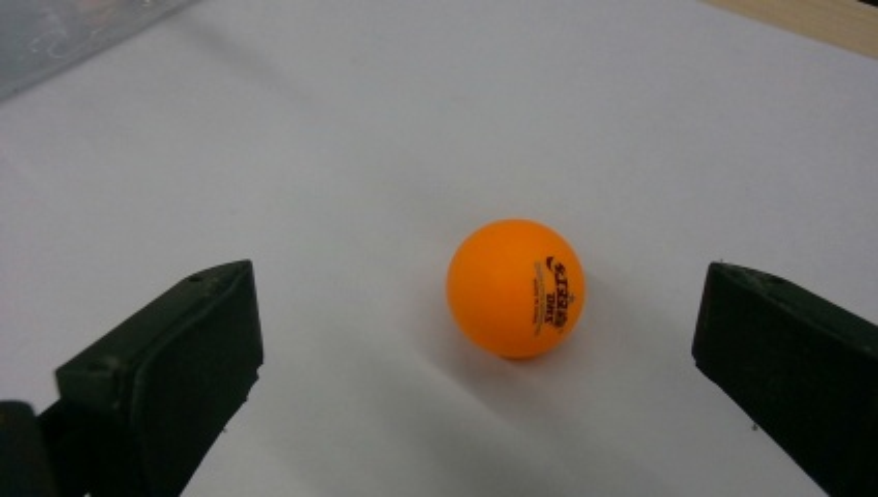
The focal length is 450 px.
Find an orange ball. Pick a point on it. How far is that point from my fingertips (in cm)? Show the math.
Where the fingertips would meet: at (474, 274), depth ≈ 11.2 cm
Orange ball: at (514, 288), depth ≈ 11.4 cm
Ahead = object depth - fingertip depth = 11.4 - 11.2 = 0.2 cm
Right of the fingertips ≈ 1.0 cm
Down from the fingertips ≈ 0.4 cm
Straight-line distance = √(ahead² + right² + down²) = √(0.2² + 1.0² + 0.4²) = 1.1 cm
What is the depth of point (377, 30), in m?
0.228
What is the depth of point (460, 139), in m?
0.188
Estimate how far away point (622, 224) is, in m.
0.165
